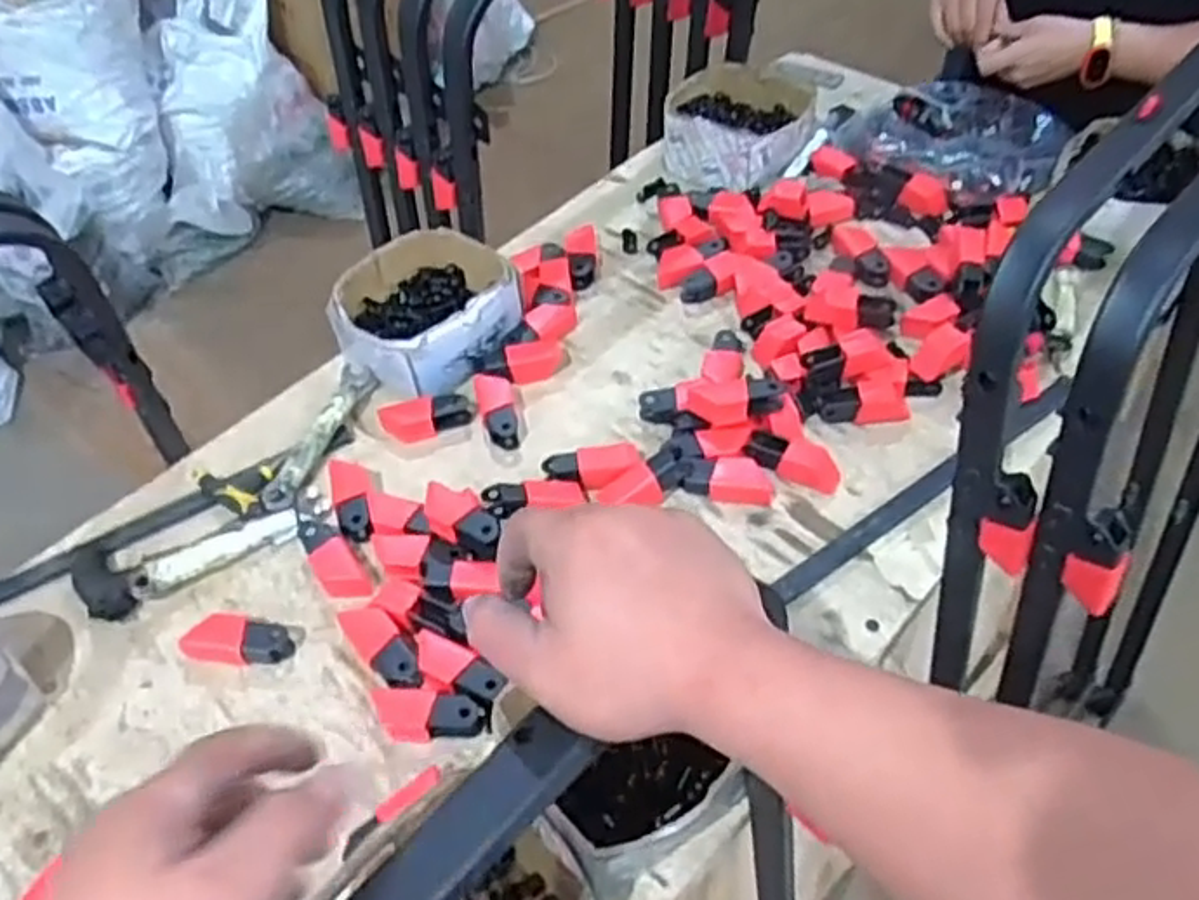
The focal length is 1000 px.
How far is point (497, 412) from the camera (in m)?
0.97
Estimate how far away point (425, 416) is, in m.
0.96
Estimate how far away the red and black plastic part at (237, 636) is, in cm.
81.7
